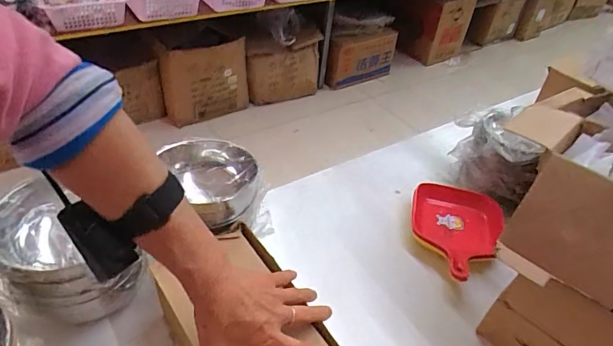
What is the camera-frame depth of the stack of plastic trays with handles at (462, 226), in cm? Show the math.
Edges: (460, 188), (460, 282)
Real span parallel to the image plane ≈ 16.1 cm
Apparent span = 282 − 188 = 94 px
Focal length ≈ 420 px
Distance = focal length × real span ÷ apparent span = 420 × 16.1 ÷ 94 = 71.9 cm
